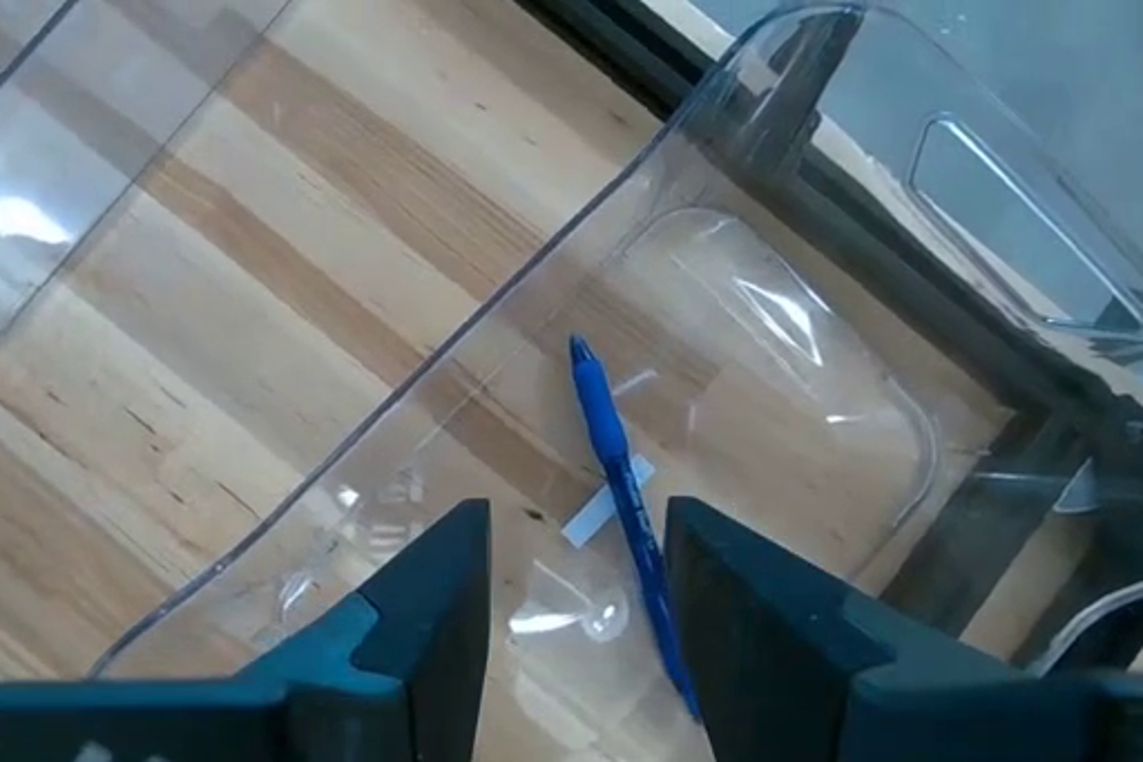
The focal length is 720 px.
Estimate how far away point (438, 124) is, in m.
0.266
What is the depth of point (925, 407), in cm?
27.5
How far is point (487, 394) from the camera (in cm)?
26.3
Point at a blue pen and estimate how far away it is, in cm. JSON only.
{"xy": [621, 508], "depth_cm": 25.7}
